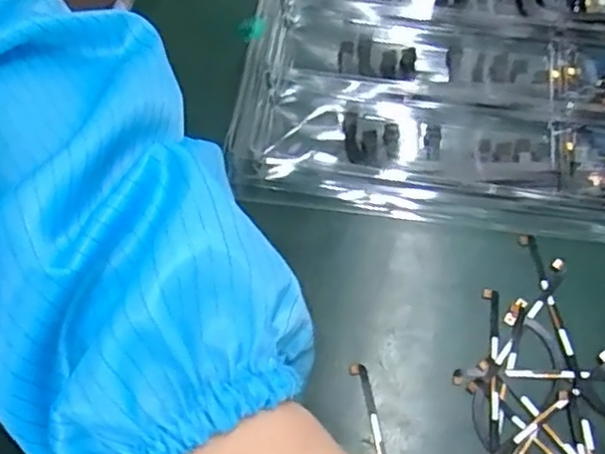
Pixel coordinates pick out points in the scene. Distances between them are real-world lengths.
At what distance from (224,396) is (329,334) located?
0.256 ft

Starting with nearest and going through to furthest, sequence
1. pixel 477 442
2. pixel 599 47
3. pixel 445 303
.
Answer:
pixel 477 442 < pixel 445 303 < pixel 599 47

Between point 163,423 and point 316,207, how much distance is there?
12.2 centimetres

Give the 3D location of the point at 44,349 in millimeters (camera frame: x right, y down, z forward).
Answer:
(-74, 35, 182)

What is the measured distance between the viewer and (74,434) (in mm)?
182

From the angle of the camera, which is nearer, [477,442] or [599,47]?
[477,442]

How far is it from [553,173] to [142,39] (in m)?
0.17

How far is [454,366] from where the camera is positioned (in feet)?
0.80

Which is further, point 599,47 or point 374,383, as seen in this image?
point 599,47

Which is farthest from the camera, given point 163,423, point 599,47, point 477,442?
point 599,47

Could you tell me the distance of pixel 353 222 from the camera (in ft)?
0.88

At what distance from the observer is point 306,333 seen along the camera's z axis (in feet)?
0.71

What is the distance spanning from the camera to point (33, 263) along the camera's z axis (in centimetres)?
17.6

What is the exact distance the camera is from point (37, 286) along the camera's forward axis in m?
0.18

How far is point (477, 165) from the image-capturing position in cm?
27.4

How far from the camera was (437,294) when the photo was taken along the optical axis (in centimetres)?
25.7

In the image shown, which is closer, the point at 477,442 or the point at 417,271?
the point at 477,442

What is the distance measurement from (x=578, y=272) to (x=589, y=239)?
0.01 metres

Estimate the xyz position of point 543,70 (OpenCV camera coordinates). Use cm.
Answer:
(10.8, -6.9, 29.1)

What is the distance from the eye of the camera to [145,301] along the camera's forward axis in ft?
0.56

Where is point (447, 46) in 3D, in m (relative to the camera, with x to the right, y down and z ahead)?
(0.066, -0.082, 0.298)

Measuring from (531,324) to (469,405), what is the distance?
0.135 ft

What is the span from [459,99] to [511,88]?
2.7cm
